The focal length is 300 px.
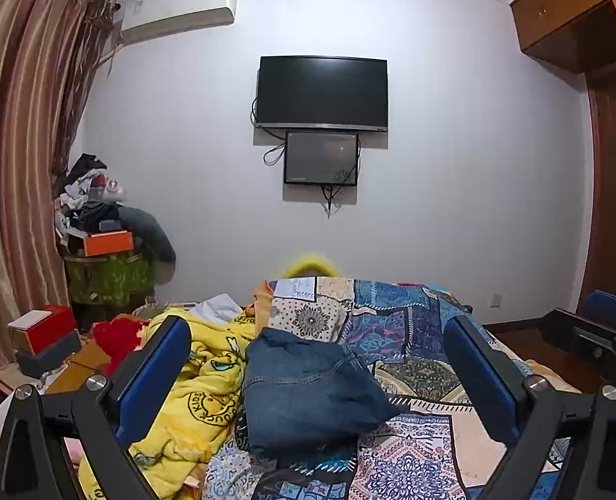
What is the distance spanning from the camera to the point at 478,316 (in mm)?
1818

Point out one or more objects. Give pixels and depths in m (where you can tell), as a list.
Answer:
- crumpled yellow blanket [198,388]: 0.534 m
- patchwork bedspread [415,472]: 0.342 m
- wall TV [321,95]: 1.498 m
- piled side table [109,260]: 1.308 m
- wooden wardrobe [613,161]

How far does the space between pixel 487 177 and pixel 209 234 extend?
1752 millimetres

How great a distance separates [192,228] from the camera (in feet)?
5.705

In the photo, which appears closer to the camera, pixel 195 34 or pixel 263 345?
pixel 263 345

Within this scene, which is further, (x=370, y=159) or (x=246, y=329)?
(x=370, y=159)

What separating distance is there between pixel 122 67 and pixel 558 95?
3191 mm

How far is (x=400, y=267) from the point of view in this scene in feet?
5.758

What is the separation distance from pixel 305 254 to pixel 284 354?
119.5 cm

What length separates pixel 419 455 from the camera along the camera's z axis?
380 mm

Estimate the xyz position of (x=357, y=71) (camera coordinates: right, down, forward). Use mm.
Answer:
(274, -989, 1463)

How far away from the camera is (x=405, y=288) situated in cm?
100.8

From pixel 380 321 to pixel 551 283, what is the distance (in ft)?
6.142

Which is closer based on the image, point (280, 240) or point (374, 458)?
point (374, 458)

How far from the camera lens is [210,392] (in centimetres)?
53.5

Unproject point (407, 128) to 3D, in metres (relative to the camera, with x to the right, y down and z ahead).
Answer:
(0.573, -0.697, 1.577)

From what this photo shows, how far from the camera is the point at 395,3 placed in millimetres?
1401

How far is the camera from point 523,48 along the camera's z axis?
1360 millimetres
